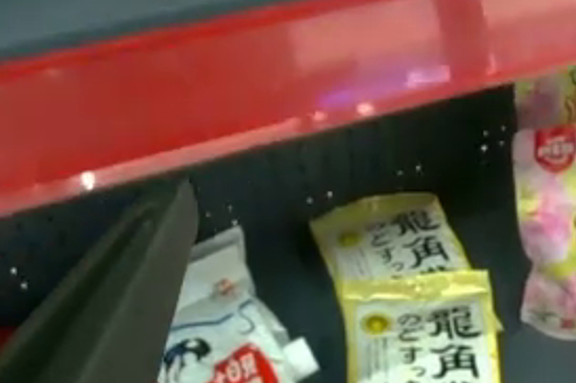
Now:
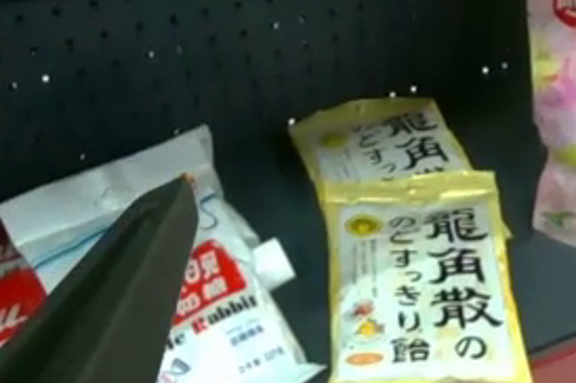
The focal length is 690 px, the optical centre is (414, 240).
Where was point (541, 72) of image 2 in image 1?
[524, 208]
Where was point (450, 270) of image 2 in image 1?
[450, 365]
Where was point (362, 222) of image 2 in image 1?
[375, 319]
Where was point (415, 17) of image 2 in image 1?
[420, 131]
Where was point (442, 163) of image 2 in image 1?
[443, 261]
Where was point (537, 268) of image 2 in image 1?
[524, 360]
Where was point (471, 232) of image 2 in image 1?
[468, 329]
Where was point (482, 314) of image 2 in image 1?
out of view
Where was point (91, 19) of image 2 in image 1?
hidden
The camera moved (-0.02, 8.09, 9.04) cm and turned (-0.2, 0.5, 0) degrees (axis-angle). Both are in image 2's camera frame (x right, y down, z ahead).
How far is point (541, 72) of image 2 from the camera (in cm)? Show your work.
Match in image 1: (524, 208)
Lens distortion: small
Without the rotation = (524, 208) rotated by (0.2, -0.5, 0) degrees = (518, 206)
Disparity in y = 206 - 72 = 134 px
Pixels from centre = 206 - 240 = -34 px
Depth = (focal length * move down - pixels from centre * move ahead) / disparity = (690 * 8.09 - (-34) * 9.04) / 134 = (5582.1 - (-307.36)) / 134 = 5889.46 / 134 = 44.0 cm
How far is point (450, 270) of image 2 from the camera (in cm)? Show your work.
Match in image 1: (450, 365)
Lens distortion: small
Without the rotation = (450, 365) rotated by (0.2, -0.5, 0) degrees = (444, 362)
Disparity in y = 362 - 270 = 92 px
Pixels from centre = 362 - 240 = 122 px
Depth = (focal length * move down - pixels from centre * move ahead) / disparity = (690 * 8.09 - 122 * 9.04) / 92 = (5582.1 - 1102.88) / 92 = 4479.22 / 92 = 48.7 cm
